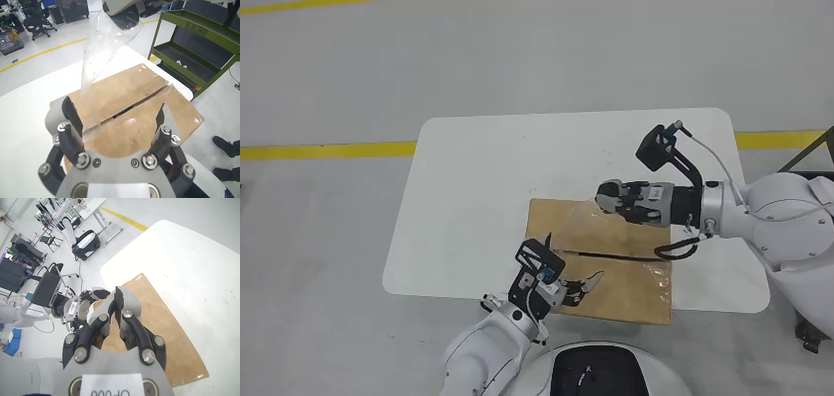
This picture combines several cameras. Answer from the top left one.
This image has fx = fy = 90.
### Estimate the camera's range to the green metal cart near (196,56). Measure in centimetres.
The green metal cart near (196,56) sits about 89.3cm away.

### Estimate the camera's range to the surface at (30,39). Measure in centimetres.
The surface at (30,39) sits about 208.6cm away.

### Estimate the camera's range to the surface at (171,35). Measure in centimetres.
The surface at (171,35) sits about 219.3cm away.

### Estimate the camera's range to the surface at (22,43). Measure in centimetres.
The surface at (22,43) sits about 190.5cm away.

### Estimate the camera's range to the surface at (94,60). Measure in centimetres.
The surface at (94,60) sits about 10.7cm away.

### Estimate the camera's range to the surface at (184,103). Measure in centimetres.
The surface at (184,103) sits about 22.3cm away.

